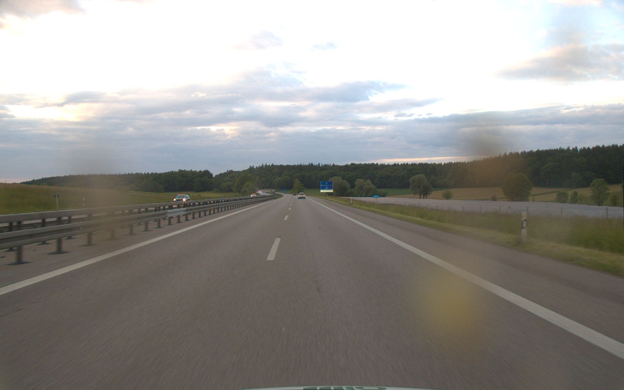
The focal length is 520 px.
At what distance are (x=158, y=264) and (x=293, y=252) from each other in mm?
3865

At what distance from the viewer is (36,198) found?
5580 cm

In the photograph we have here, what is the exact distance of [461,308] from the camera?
7.24 metres

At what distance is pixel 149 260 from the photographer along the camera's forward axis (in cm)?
1208

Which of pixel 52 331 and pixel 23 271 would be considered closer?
pixel 52 331

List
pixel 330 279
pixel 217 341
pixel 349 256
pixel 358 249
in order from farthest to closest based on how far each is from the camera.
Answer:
pixel 358 249 > pixel 349 256 > pixel 330 279 > pixel 217 341

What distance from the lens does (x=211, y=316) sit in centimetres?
671

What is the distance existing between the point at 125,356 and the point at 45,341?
117 cm

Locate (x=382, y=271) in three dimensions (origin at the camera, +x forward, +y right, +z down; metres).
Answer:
(10.51, 1.31, 1.53)

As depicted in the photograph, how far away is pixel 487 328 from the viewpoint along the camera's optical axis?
6.12 m

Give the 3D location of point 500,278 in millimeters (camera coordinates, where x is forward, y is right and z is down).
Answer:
(9834, 3443, 1549)

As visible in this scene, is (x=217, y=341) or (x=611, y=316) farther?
(x=611, y=316)

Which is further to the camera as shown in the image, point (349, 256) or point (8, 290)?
point (349, 256)

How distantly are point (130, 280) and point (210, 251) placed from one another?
4.69 meters

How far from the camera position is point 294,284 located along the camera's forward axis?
29.6 ft

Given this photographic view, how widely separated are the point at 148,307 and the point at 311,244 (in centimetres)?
927

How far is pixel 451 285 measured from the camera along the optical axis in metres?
9.03

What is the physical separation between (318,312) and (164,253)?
782cm

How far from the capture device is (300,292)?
8.36 metres

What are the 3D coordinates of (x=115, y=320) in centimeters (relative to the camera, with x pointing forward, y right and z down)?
(645, -248, 150)

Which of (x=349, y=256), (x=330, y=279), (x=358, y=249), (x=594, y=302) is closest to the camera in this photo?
(x=594, y=302)

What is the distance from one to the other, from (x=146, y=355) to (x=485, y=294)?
5373mm

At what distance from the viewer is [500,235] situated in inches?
729
